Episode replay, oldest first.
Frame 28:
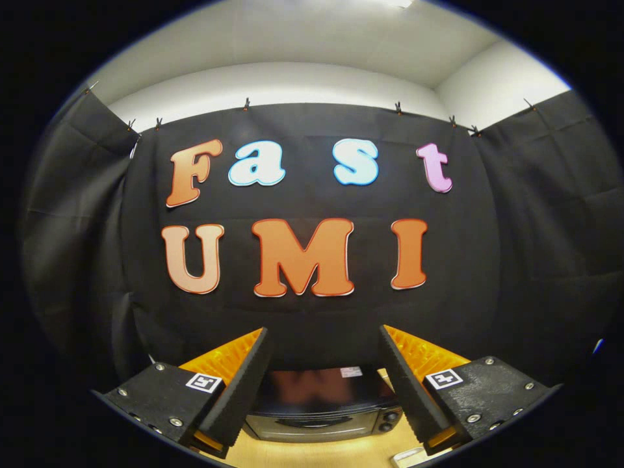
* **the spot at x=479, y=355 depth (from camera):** 65.1 centimeters
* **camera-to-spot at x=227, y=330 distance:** 67.0 centimeters
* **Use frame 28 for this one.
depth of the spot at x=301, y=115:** 83.1 centimeters
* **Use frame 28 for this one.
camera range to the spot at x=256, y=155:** 77.7 centimeters
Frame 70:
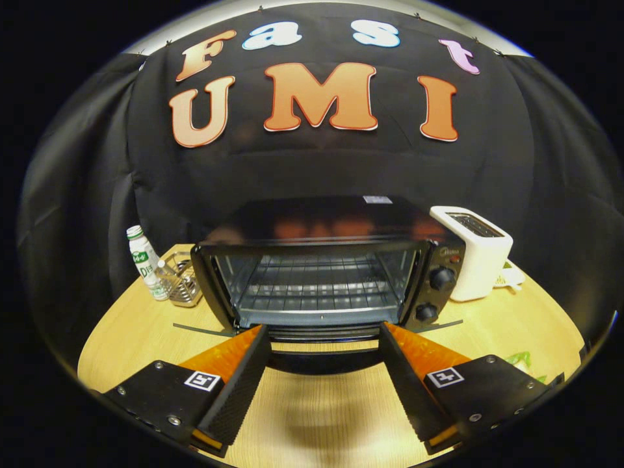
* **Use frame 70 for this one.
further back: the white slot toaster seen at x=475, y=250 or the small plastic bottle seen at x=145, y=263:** The small plastic bottle
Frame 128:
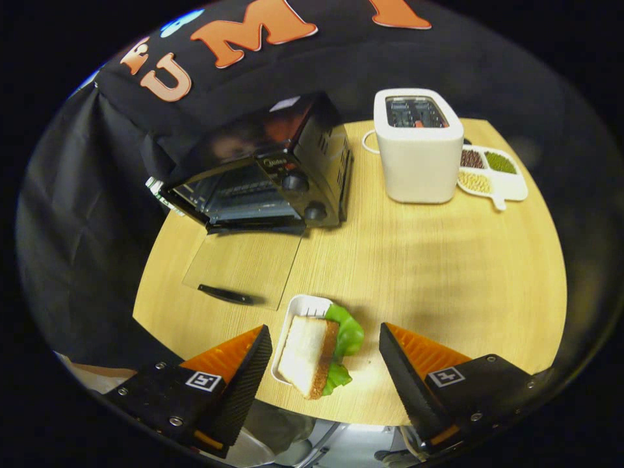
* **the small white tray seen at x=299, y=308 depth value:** 29.4 centimeters
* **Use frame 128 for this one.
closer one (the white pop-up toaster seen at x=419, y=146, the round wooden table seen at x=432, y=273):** The white pop-up toaster
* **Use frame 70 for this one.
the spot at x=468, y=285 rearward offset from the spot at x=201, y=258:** 9.6 centimeters
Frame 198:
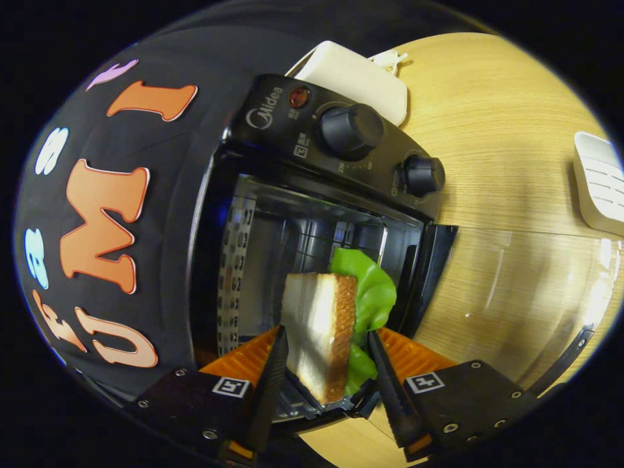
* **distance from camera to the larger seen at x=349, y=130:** 8.6 centimeters
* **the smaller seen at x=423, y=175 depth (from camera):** 12.3 centimeters
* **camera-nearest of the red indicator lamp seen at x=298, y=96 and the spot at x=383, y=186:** The red indicator lamp seen at x=298, y=96
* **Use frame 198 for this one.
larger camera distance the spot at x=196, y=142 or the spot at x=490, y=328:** The spot at x=196, y=142
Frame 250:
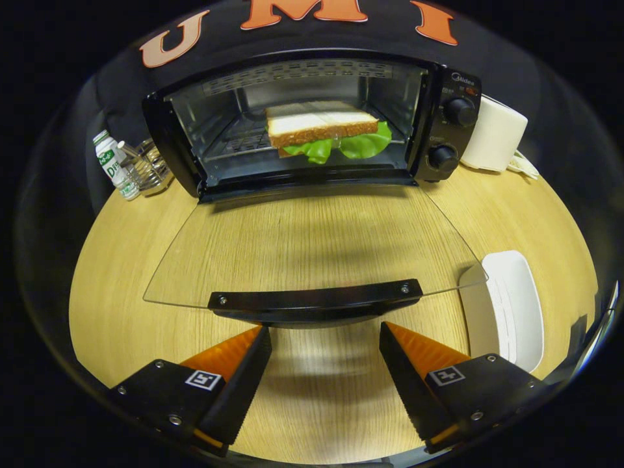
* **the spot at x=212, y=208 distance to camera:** 24.2 centimeters
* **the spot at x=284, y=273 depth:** 18.9 centimeters
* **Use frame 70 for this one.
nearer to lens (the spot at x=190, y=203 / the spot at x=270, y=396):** The spot at x=270, y=396
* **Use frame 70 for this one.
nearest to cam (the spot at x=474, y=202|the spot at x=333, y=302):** The spot at x=333, y=302
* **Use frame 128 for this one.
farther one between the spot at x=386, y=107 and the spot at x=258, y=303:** The spot at x=258, y=303
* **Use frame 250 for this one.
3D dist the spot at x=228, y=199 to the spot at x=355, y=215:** 14.4 centimeters
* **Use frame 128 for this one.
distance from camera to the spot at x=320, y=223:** 34.9 centimeters
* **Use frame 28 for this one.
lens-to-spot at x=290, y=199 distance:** 73.7 centimeters
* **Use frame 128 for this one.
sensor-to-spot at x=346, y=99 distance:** 50.5 centimeters
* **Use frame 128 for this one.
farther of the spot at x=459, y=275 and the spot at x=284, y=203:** The spot at x=284, y=203
